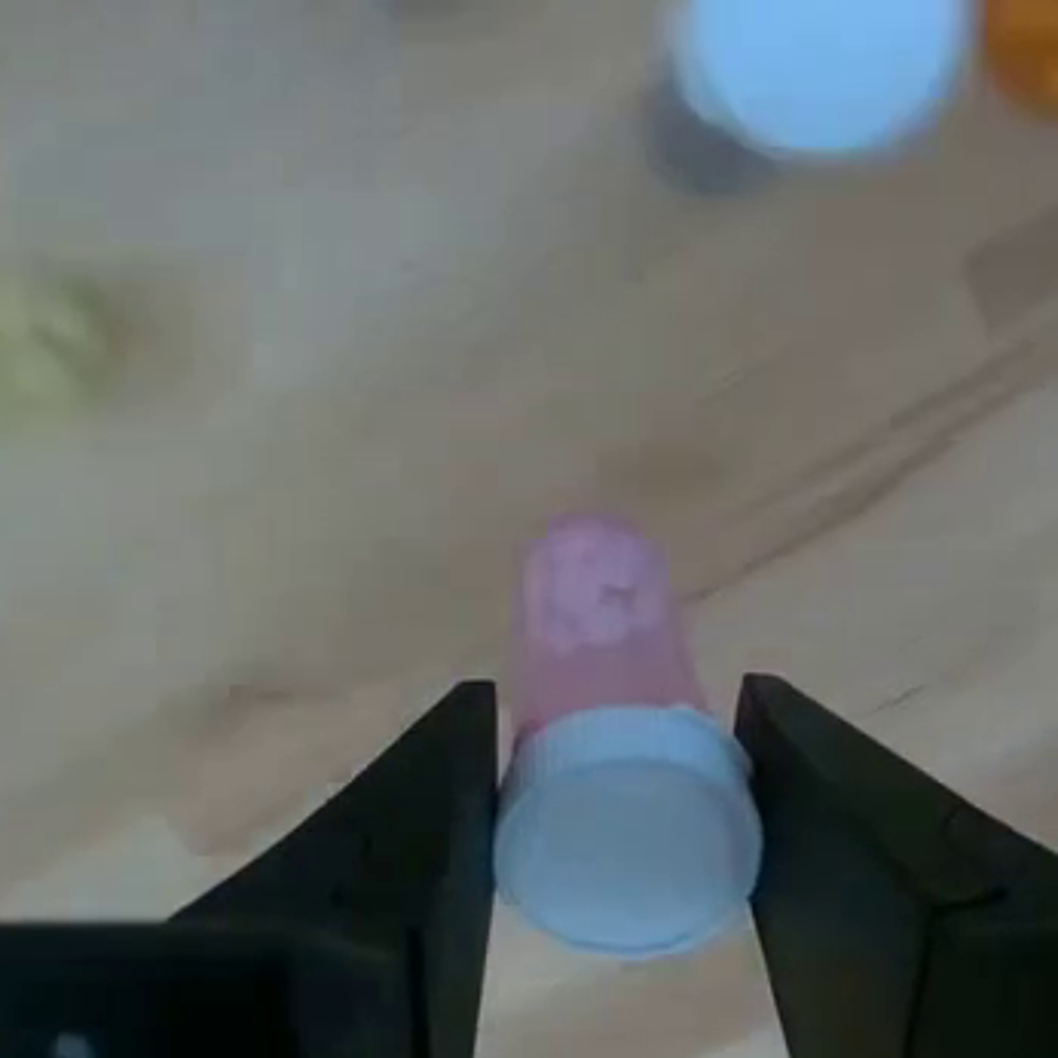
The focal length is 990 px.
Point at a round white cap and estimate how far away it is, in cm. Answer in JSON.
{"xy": [631, 830], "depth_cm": 8.7}
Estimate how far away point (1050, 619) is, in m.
0.224
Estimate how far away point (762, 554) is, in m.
0.220
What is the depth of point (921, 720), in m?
0.231
